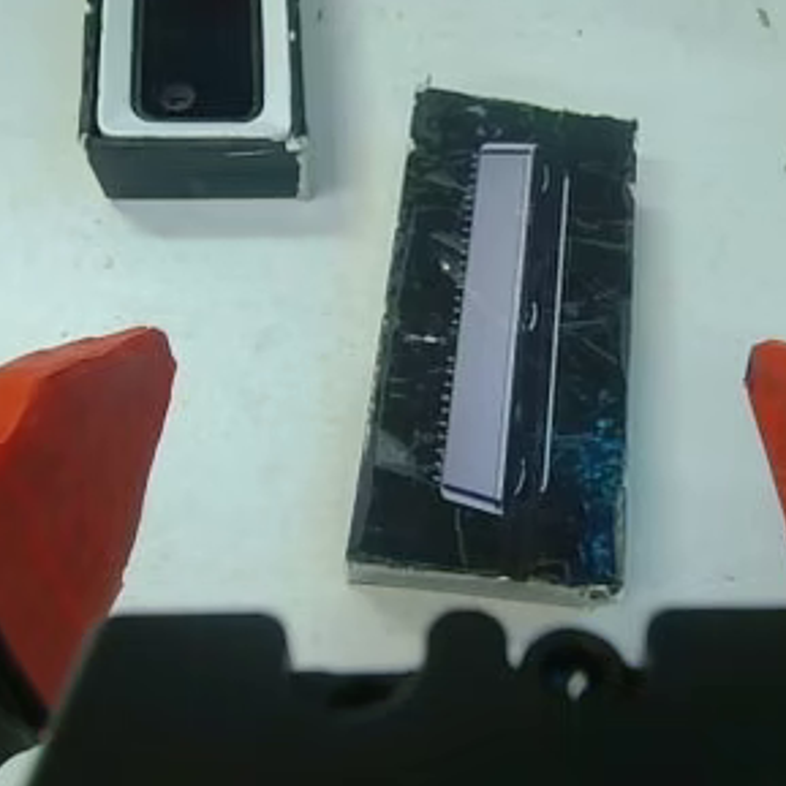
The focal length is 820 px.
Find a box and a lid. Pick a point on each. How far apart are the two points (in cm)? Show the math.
Box: at (112, 4), depth ≈ 18.7 cm
Lid: at (493, 357), depth ≈ 16.7 cm
Gap in the image plane ≈ 11.9 cm
Depth gap = 18.7 - 16.7 = 2.0 cm
Distance = √(gap in the image plane² + depth gap²) = √(11.9² + 2.0²) = 12.1 cm
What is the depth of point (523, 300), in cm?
17.2
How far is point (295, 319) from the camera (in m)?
0.191
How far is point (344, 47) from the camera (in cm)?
21.9
